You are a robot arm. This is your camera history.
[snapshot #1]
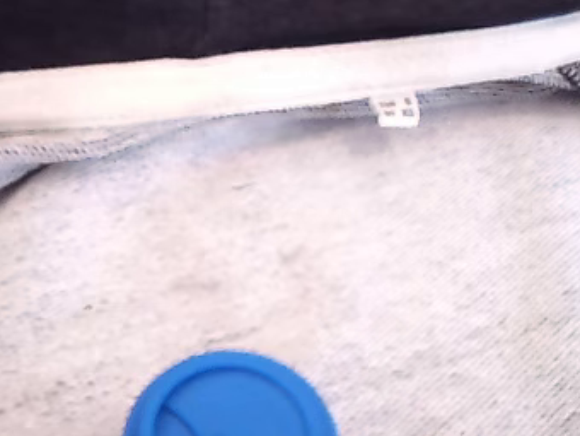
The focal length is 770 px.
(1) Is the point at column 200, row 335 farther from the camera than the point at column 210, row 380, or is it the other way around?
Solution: The point at column 200, row 335.
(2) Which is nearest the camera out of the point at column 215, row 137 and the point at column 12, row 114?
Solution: The point at column 12, row 114.
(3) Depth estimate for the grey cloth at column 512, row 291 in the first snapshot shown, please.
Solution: Approximately 20.2 cm.
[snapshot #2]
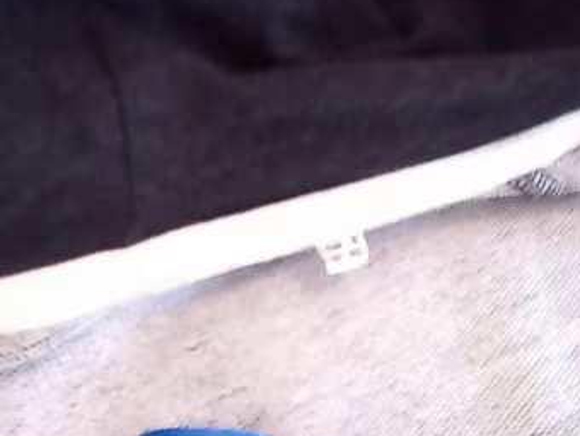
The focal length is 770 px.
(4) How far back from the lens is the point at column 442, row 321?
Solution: Approximately 21.2 cm.
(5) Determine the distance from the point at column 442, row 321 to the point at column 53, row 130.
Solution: Approximately 11.4 cm.
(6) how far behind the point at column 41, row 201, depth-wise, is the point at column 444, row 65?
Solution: Approximately 3.7 cm.
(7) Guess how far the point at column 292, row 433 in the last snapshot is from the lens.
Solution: Approximately 19.1 cm.
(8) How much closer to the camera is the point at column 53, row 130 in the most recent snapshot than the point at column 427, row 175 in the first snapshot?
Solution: 5.9 cm.
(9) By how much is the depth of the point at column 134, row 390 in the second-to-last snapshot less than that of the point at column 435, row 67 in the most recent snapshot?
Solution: 2.9 cm.
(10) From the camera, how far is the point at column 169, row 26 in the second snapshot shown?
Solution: Approximately 19.0 cm.
